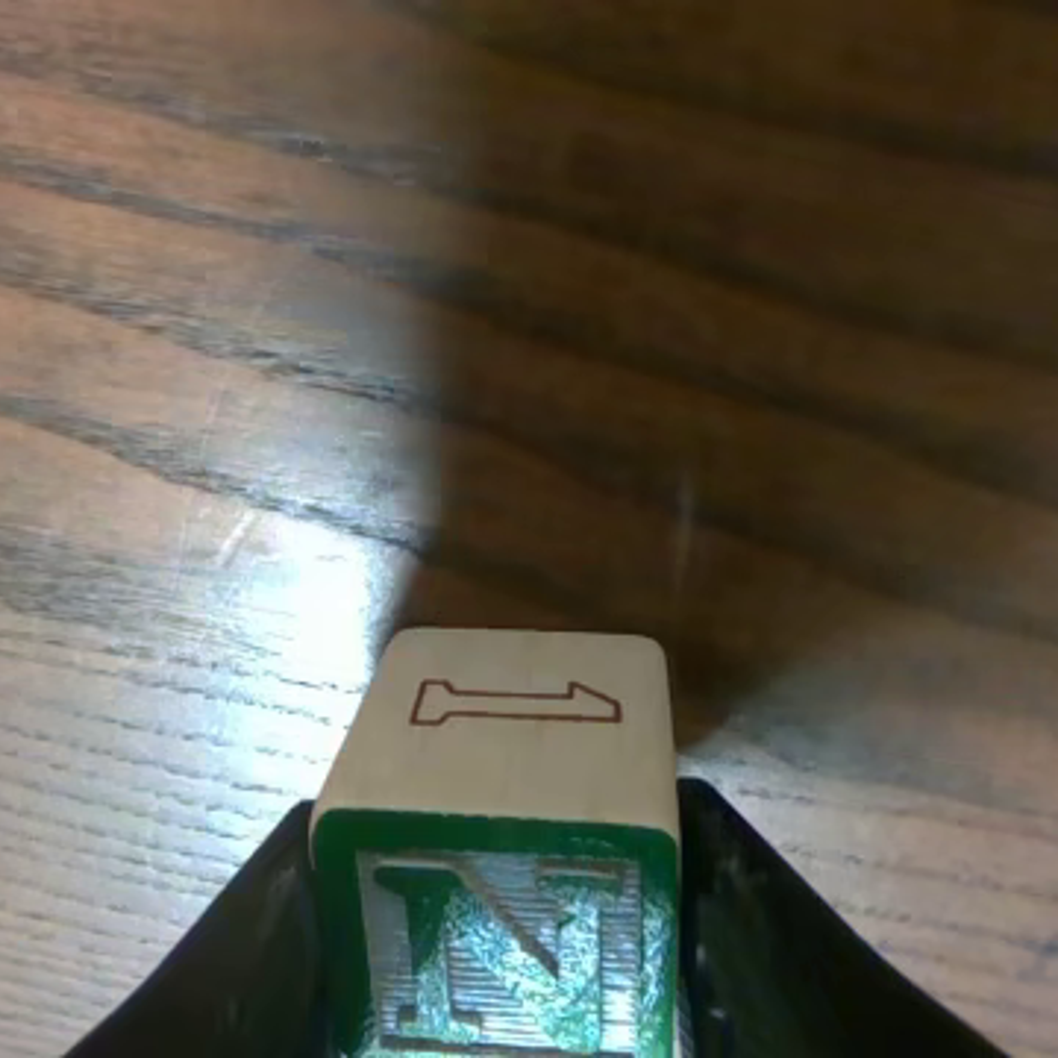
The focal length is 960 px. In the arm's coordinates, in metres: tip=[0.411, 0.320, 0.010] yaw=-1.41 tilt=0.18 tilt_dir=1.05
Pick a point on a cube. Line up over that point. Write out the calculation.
Cube: at (498, 803)
Going straight down, the gripper lands at: (475, 874)
Gap right in the image: about 0.004 m
Gap up in the image: about 0.016 m
Image right, in the arm's axes = (cos(yaw), sin(yaw)) = (cos(-1.41), sin(-1.41)) = (0.160, -0.987)
Image up, in the arm's axes = (-sin(yaw), cos(yaw)) = (0.987, 0.160)
Move = gap right * image right + gap up * image up = 0.004 * (0.160, -0.987) + 0.016 * (0.987, 0.160) = (0.016, -0.001) m
New position = tip + move = (0.411, 0.320) + (0.016, -0.001) = (0.427, 0.319) m
Length of the move = sqrt(0.016^2 + (-0.001)^2) = 0.016 m
Lined up before moving (within 0.02 m)? 0.016 < 0.02, so yes
